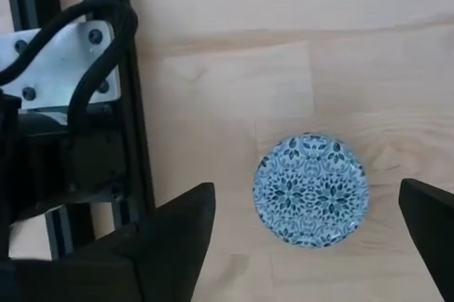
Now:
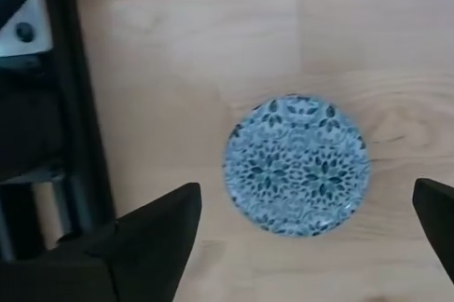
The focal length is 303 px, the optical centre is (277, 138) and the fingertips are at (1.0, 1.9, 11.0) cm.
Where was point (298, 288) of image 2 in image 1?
[312, 298]
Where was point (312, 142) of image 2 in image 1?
[323, 170]
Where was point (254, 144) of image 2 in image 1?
[278, 173]
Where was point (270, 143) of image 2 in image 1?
[290, 171]
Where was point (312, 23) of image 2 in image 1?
[323, 76]
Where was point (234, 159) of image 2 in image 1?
[261, 184]
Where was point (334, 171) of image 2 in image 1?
[340, 194]
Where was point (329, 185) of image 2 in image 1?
[336, 205]
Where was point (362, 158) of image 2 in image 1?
[362, 184]
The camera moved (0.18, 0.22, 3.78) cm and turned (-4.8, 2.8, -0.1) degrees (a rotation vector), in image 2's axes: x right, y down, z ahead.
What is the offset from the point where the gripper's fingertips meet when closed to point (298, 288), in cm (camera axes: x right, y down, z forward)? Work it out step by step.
Match in image 1: (312, 298)
Lens distortion: small
Without the rotation = (312, 298) rotated by (4.8, -2.8, 0.1) degrees = (296, 266)
Parallax in y = 266 - 288 = -22 px
Pixels from centre = 266 - 138 = 128 px
Depth = (focal length · move down - pixels from centre · move ahead) / parallax = (303 · 0.22 - 128 · 3.78) / (-22) = (66.66 - 483.84) / (-22) = -417.18 / (-22) = 19.0 cm
Right of the camera = (x - centre x) · depth / focal length = (298 - 277) · 19.0 / 303 = 1.3 cm
Down from the camera = (y - centre y) · depth / focal length = (288 - 138) · 19.0 / 303 = 9.4 cm
From the fingertips = (right, down, depth) - fingertips = (1.3, 9.4, 19.0) - (1.0, 1.9, 11.0) = (0.3, 7.5, 8.0) cm
Between the fingers? no
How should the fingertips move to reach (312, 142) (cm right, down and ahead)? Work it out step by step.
Match in image 1: (323, 170)
Lens distortion: small
Without the rotation = (323, 170) rotated by (4.8, -2.8, 0.1) degrees = (308, 144)
Parallax in x = 308 - 312 = -4 px, too small to triangulate
Estimated depth ≈ 12.4 cm
Right of the camera = (x - centre x) · depth / focal length = (312 - 277) · 12.4 / 303 = 1.4 cm
Down from the camera = (y - centre y) · depth / focal length = (142 - 138) · 12.4 / 303 = 0.2 cm
From the fingertips = (right, down, depth) - fingertips = (1.4, 0.2, 12.4) - (1.0, 1.9, 11.0) = (0.4, -1.7, 1.4) cm
Between the fingers? no
